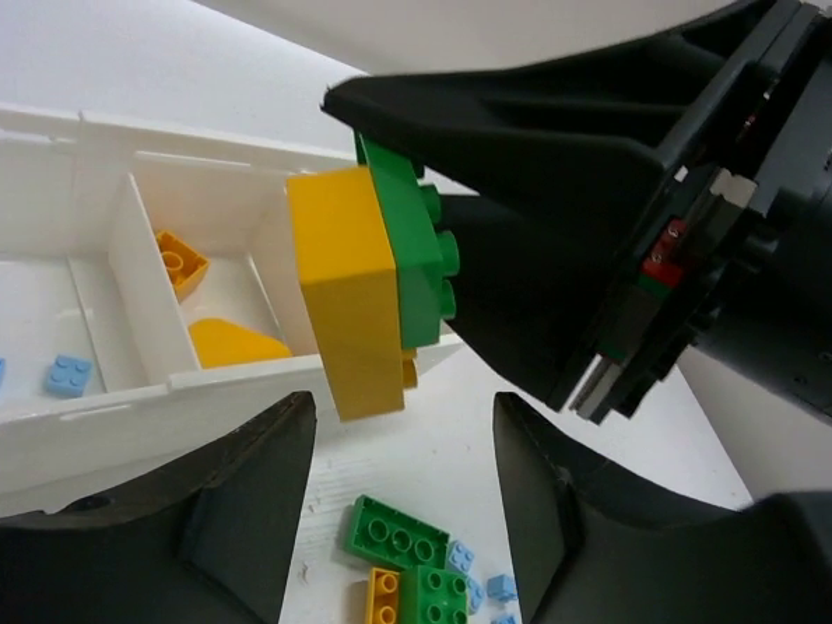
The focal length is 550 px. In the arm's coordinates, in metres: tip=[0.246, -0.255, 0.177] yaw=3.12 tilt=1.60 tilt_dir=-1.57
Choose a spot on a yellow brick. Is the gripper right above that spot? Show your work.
Yellow brick: at (343, 287)
Where the gripper would land: (410, 403)
Gap right in the image: about -0.037 m
Gap up in the image: about -0.005 m (measured parallel to the ground, though from here the point appears above the landing spot)
Image right, in the arm's axes = (cos(yaw), sin(yaw)) = (cos(3.12), sin(3.12)) = (-1.000, 0.022)
Image up, in the arm's axes = (-sin(yaw), cos(yaw)) = (-0.022, -1.000)
Move = gap right * image right + gap up * image up = -0.037 * (-1.000, 0.022) + (-0.005) * (-0.022, -1.000) = (0.037, 0.004) m
Target = tip + move = (0.246, -0.255) + (0.037, 0.004) = (0.283, -0.251) m
Distance to move = sqrt(0.037^2 + 0.004^2) = 0.037 m
Lined up (within 0.02 m)? 0.037 >= 0.02, so no
